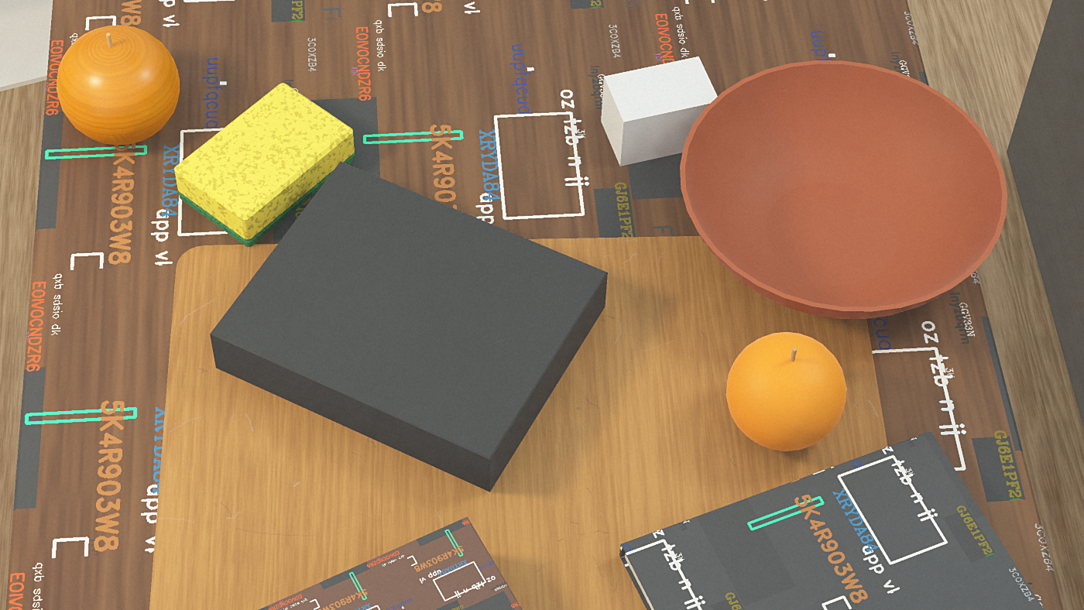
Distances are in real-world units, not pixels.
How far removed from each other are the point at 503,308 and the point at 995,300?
1044mm

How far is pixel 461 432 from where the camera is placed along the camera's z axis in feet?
3.712

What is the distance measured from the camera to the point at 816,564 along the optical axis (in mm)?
1112

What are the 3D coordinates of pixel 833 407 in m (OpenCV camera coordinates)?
(0.157, 0.055, 1.135)

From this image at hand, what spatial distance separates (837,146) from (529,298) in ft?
0.761

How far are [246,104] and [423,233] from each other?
0.176 meters

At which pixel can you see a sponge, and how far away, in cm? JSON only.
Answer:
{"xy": [264, 164], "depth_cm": 124.8}

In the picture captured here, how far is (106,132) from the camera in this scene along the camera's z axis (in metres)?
1.257

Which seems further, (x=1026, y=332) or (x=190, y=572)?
(x=1026, y=332)

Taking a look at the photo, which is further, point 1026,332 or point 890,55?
point 1026,332

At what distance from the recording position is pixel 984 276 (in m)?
2.129

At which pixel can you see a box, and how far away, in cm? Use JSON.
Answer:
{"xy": [411, 323], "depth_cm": 117.3}

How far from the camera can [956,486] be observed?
1.142 metres

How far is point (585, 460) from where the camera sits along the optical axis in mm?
1163

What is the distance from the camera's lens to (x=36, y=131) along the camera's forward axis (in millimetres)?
2217

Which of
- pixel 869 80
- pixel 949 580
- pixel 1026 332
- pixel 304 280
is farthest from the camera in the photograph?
pixel 1026 332

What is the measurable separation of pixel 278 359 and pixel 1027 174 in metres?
1.199

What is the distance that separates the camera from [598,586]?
1116mm

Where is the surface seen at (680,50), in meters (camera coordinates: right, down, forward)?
(0.089, -0.162, 1.349)
